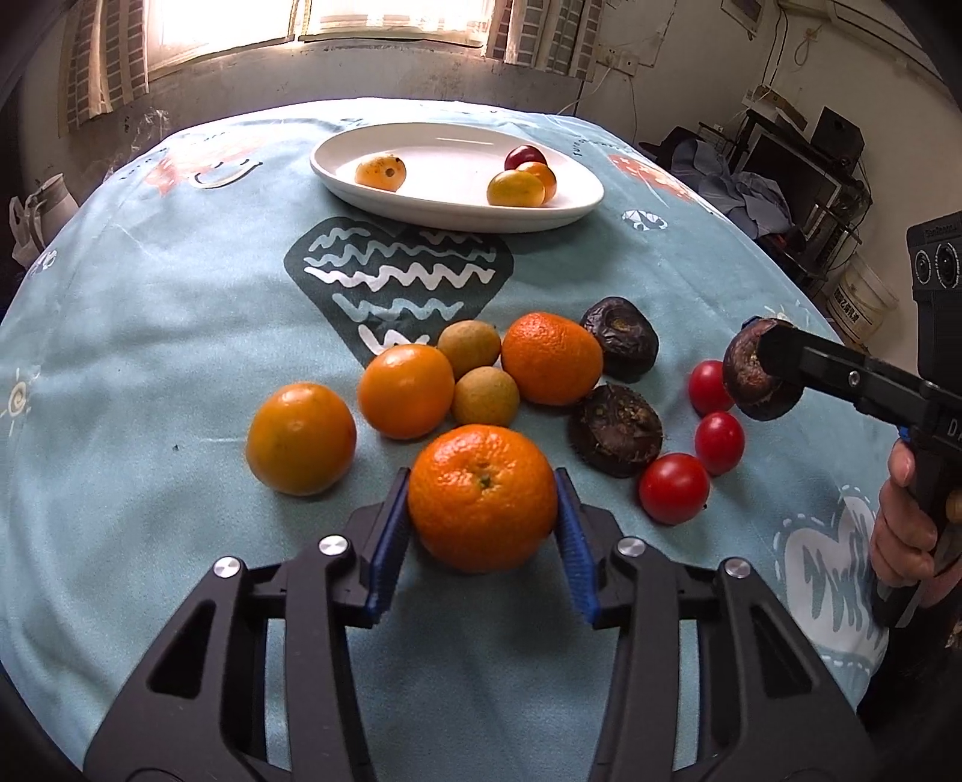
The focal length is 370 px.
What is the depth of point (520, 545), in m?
0.10
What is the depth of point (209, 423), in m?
0.12
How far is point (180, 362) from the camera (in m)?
0.14
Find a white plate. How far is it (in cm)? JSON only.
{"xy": [452, 164], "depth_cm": 31.9}
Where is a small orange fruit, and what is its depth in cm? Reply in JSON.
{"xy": [482, 495], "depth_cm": 9.3}
